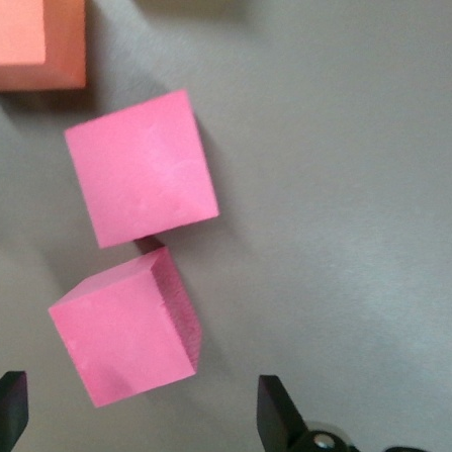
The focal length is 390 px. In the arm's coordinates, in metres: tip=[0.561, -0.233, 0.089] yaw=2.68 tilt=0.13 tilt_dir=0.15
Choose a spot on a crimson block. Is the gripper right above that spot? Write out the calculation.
Crimson block: at (125, 339)
Going straight down, the gripper lands at: (156, 356)
Error right in the picture ≈ -0.015 m
Error up in the picture ≈ 0.008 m
Picture right, in the arm's axes = (cos(yaw), sin(yaw)) = (cos(2.68), sin(2.68)) = (-0.895, 0.445)
Picture up, in the arm's axes = (-sin(yaw), cos(yaw)) = (-0.445, -0.895)
Move = error right · picture right + error up · picture up = -0.015 · (-0.895, 0.445) + 0.008 · (-0.445, -0.895) = (0.010, -0.014) m
Goal = tip + move = (0.561, -0.233) + (0.010, -0.014) = (0.571, -0.247) m
Distance to move = √(0.010² + (-0.014)²) = 0.017 m
Lined up (within 0.02 m)? 0.017 < 0.02, so yes
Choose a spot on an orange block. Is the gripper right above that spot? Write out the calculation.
Orange block: at (2, 39)
Going straight down, the gripper lands at: (156, 356)
Error right in the picture ≈ -0.068 m
Error up in the picture ≈ 0.155 m
Picture right, in the arm's axes = (cos(yaw), sin(yaw)) = (cos(2.68), sin(2.68)) = (-0.895, 0.445)
Picture up, in the arm's axes = (-sin(yaw), cos(yaw)) = (-0.445, -0.895)
Move = error right · picture right + error up · picture up = -0.068 · (-0.895, 0.445) + 0.155 · (-0.445, -0.895) = (-0.008, -0.169) m
Goal = tip + move = (0.561, -0.233) + (-0.008, -0.169) = (0.553, -0.402) m
Distance to move = √((-0.008)² + (-0.169)²) = 0.169 m
Lined up (within 0.02 m)? 0.169 ≥ 0.02, so no
